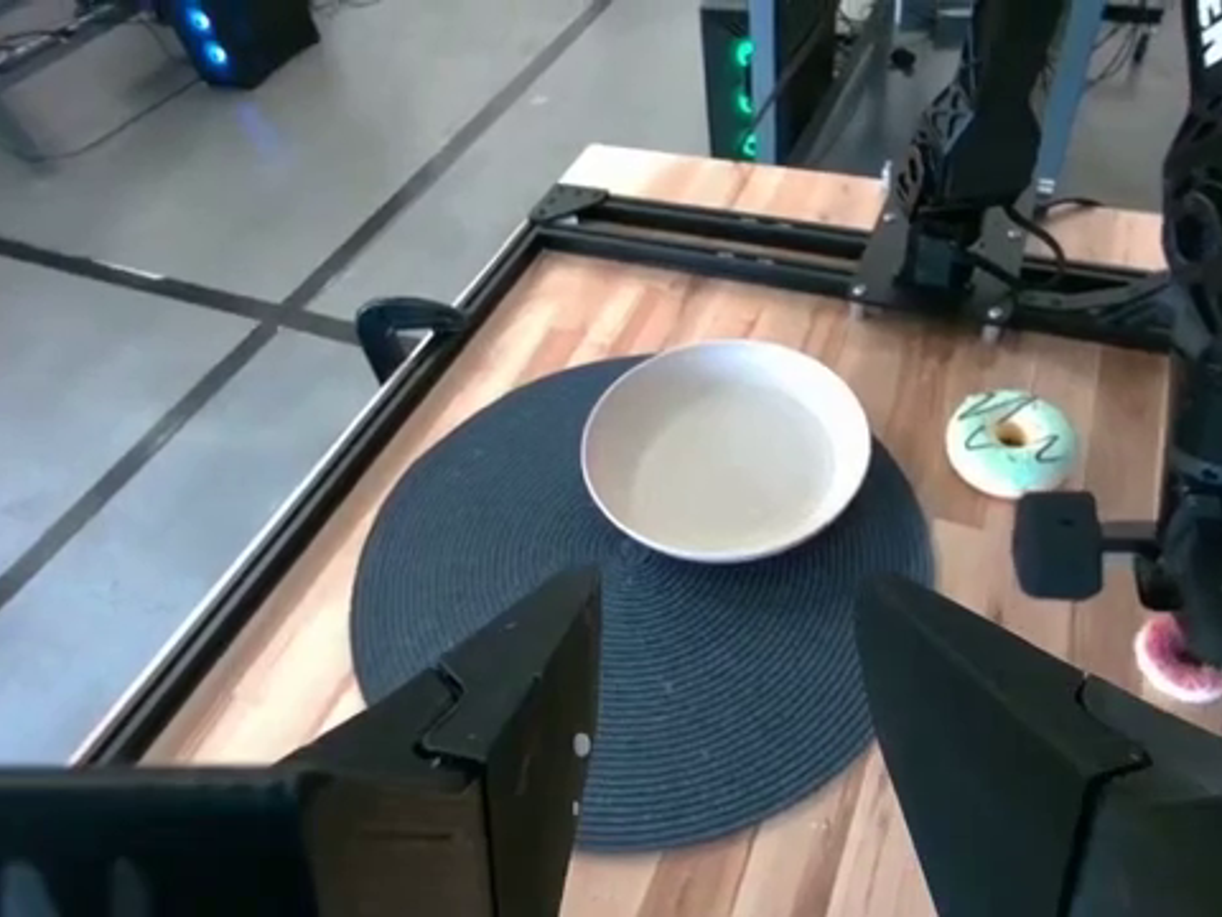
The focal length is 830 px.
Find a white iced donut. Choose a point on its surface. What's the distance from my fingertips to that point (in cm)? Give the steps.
Where the fingertips would meet: pixel (747, 609), depth ≈ 11.0 cm
White iced donut: pixel (1011, 436), depth ≈ 56.5 cm
Forward = object depth - fingertip depth = 56.5 - 11.0 = 45.5 cm
Right of the fingertips ≈ 22.4 cm
Down from the fingertips ≈ -3.9 cm
Straight-line distance = √(forward² + right² + down²) = √(45.5² + 22.4² + (-3.9)²) = 50.9 cm
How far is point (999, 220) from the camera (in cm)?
69.0
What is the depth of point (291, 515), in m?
0.595
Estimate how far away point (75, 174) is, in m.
2.813
